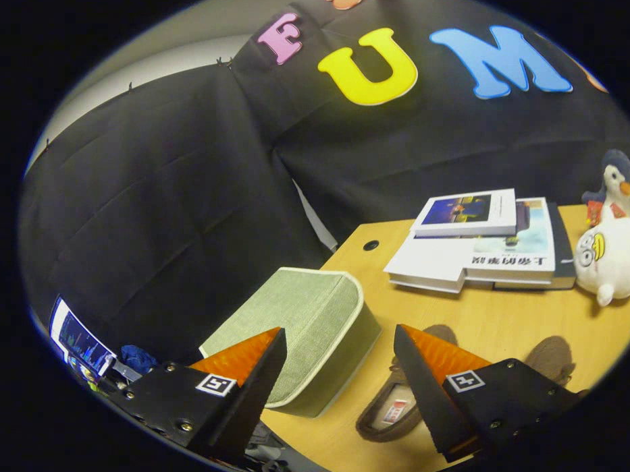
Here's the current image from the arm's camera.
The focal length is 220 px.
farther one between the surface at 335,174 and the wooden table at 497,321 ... surface at 335,174
